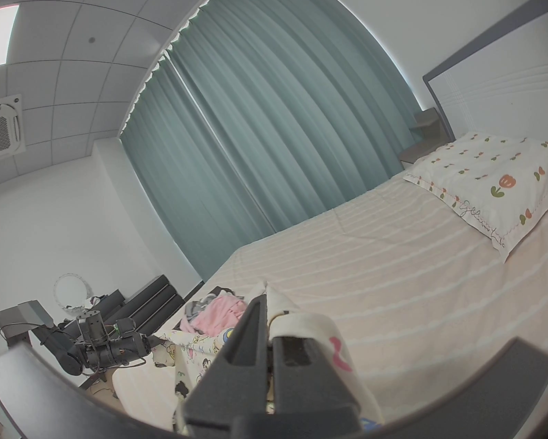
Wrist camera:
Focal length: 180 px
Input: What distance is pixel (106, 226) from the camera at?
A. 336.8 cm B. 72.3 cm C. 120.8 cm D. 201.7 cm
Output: D. 201.7 cm
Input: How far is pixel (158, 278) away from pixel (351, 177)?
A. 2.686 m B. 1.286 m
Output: A. 2.686 m
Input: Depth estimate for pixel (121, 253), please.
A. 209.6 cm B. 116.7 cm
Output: A. 209.6 cm
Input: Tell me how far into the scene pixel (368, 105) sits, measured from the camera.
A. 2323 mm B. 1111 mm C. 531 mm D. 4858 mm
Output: B. 1111 mm
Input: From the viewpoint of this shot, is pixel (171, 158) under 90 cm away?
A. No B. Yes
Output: A. No
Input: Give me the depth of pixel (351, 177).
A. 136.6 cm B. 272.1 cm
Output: A. 136.6 cm
